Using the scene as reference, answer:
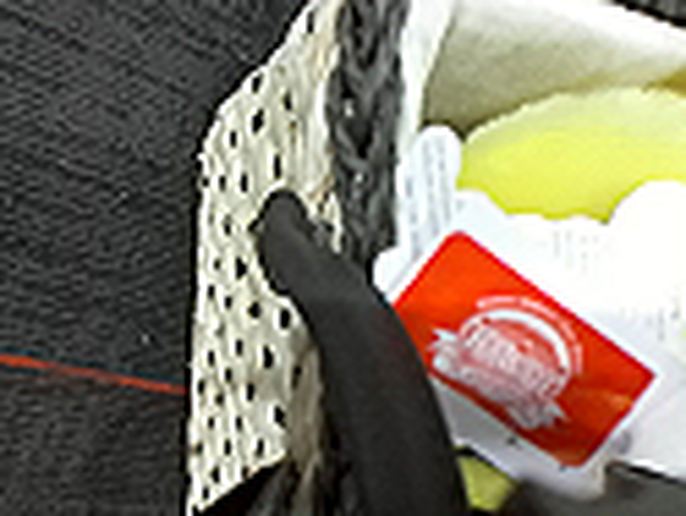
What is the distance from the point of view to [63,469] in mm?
229

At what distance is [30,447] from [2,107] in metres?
0.152

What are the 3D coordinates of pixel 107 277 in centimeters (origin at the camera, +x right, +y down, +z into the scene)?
(-11.3, 0.9, 23.8)

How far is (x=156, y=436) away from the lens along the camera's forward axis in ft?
0.811

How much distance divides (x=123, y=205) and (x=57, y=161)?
0.108 ft

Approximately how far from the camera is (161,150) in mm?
248

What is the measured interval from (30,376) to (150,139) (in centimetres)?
12.3

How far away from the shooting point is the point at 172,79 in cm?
25.0

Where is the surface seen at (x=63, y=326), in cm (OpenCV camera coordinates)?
(-12.9, 3.2, 23.0)

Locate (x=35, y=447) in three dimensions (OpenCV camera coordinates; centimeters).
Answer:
(-14.0, 8.6, 22.4)

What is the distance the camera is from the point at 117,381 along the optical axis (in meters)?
0.239

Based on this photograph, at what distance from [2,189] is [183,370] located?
0.116 metres

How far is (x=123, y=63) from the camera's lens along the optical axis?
0.240 metres

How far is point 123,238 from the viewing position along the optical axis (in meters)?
0.241

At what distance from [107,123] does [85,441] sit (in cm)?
15.1

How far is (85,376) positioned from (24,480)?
0.051 m

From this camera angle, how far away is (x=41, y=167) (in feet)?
0.741

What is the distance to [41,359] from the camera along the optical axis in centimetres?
22.6
